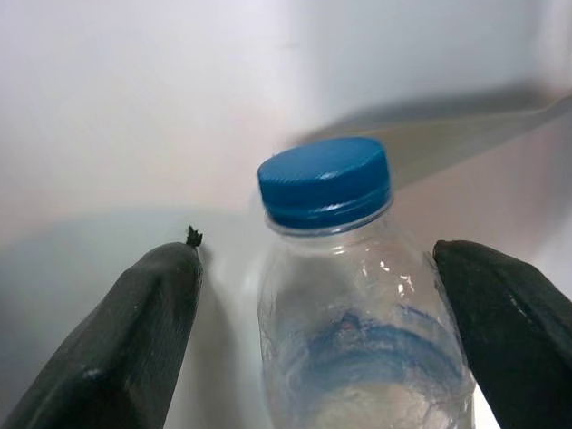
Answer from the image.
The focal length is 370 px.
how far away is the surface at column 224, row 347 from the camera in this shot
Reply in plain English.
The range from the camera to the surface at column 224, row 347 is 11.1 cm.
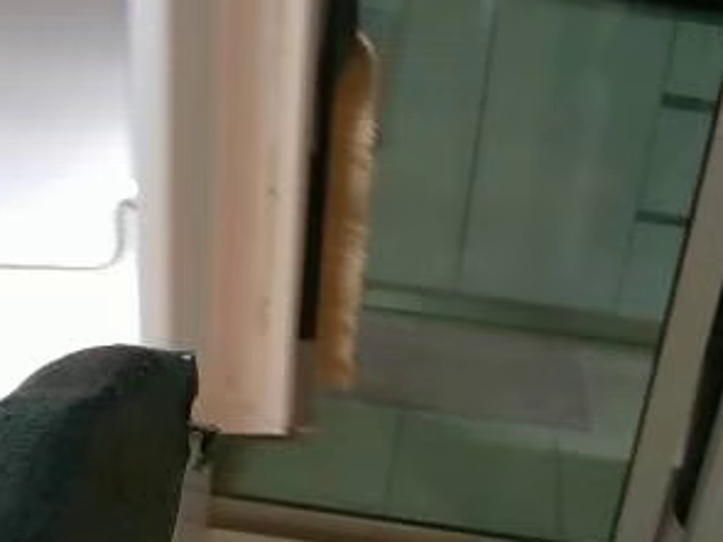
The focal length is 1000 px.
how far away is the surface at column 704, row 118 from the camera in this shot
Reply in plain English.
The range from the camera to the surface at column 704, row 118 is 101.2 cm.
